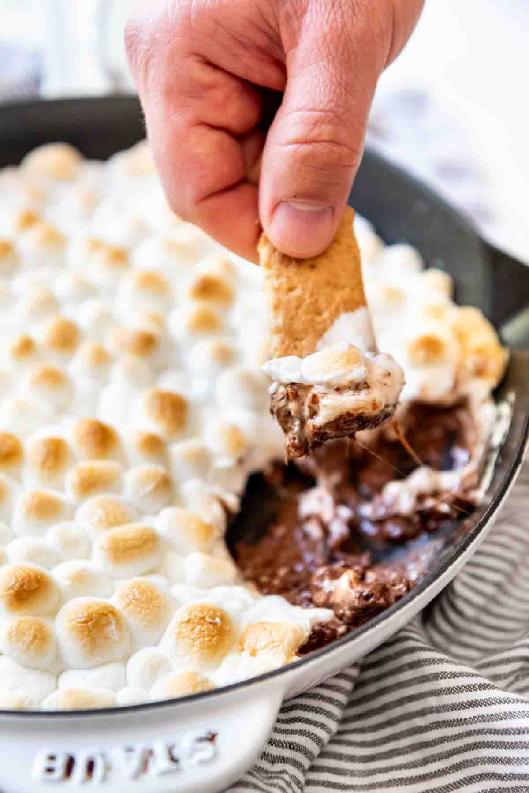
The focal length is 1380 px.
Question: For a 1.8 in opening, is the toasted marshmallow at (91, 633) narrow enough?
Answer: Yep

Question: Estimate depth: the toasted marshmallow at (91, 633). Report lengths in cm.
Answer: 38.3

